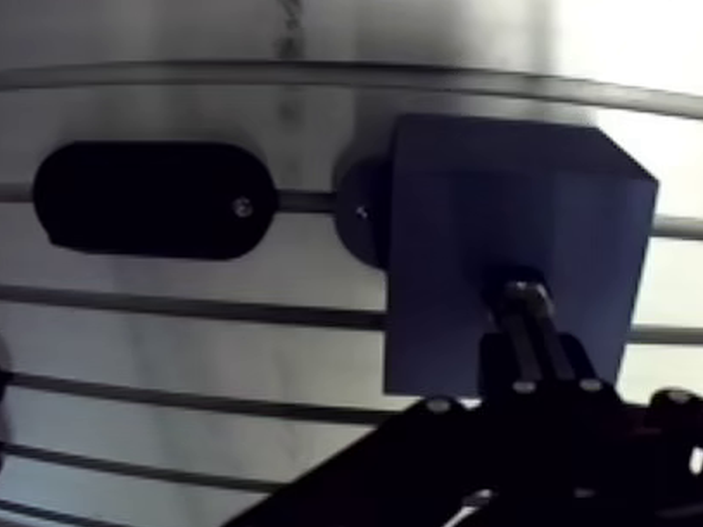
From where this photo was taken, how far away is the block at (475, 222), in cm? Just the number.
17.9
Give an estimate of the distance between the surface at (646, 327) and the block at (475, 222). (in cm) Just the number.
13.2
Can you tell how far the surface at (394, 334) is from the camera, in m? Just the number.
0.194
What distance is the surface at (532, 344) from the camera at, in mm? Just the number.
154
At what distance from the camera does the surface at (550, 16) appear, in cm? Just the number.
21.7
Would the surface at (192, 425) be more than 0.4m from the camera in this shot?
Nope.
